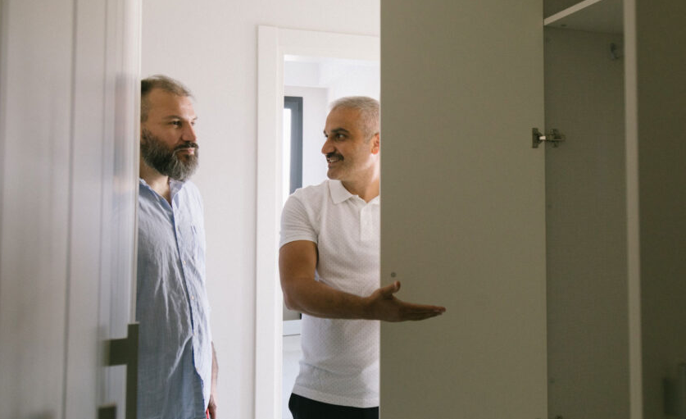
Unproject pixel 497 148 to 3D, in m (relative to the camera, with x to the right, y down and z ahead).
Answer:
(0.38, -0.15, 1.27)

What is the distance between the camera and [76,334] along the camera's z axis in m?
0.42

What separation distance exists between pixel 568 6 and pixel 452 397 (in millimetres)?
1057

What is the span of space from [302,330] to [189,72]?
122cm

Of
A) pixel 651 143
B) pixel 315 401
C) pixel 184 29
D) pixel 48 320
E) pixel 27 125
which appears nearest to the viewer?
pixel 27 125

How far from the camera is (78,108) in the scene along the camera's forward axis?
1.32ft

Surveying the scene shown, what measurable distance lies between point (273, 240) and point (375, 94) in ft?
6.44

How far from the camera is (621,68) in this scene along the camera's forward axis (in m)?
1.41

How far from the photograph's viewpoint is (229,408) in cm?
213

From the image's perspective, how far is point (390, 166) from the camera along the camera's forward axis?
3.88ft

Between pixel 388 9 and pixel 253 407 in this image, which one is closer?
pixel 388 9

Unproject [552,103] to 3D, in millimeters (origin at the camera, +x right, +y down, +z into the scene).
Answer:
(543, -273, 1336)

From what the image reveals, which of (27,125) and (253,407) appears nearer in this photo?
(27,125)

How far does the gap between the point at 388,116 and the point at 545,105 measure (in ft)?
1.46

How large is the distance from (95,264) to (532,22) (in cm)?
120

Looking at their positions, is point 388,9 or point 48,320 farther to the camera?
point 388,9

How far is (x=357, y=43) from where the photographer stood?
2310 mm

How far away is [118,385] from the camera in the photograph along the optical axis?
0.70 m

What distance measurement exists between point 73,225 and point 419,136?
0.91 m

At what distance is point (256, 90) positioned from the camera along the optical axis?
2.19m

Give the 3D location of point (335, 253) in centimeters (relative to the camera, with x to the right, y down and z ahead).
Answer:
(-2, 12, 142)

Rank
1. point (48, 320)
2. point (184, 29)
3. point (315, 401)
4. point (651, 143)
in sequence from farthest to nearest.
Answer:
point (184, 29), point (315, 401), point (651, 143), point (48, 320)

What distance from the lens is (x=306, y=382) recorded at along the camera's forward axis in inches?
56.8
